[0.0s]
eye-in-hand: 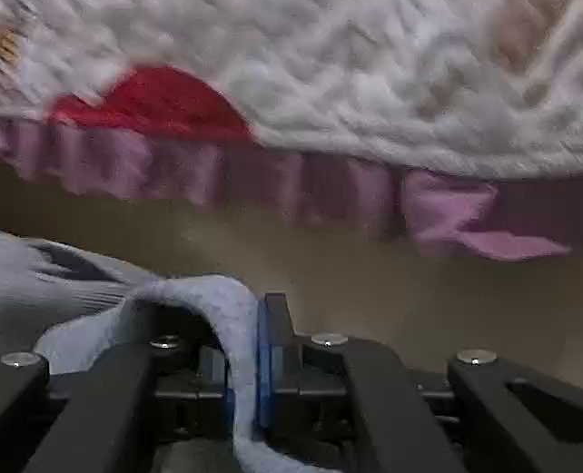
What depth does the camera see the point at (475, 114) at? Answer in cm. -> ~30.5 centimeters
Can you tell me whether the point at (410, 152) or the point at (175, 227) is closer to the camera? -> the point at (410, 152)
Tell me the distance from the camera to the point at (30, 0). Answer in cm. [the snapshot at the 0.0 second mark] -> ~45.7 centimeters
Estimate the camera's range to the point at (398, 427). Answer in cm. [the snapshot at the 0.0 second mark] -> ~8.0 centimeters
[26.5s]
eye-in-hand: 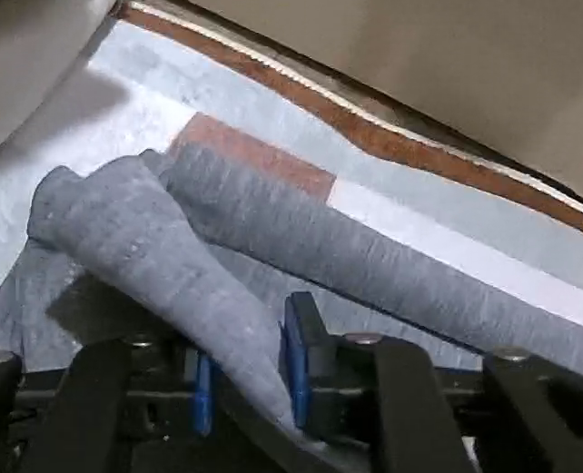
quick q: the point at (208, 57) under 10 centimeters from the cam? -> nope
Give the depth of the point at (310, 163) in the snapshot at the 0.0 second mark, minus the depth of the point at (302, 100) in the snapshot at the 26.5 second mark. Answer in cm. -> 5.5 centimeters
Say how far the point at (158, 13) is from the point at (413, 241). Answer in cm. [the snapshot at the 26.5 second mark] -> ~18.1 centimeters
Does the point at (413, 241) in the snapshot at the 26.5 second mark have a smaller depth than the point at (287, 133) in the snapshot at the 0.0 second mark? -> yep
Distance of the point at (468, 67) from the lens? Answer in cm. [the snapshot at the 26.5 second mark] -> ~31.9 centimeters
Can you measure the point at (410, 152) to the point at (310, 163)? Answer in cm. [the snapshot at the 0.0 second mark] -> ~6.9 centimeters
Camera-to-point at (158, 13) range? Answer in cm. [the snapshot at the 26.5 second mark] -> ~34.1 centimeters
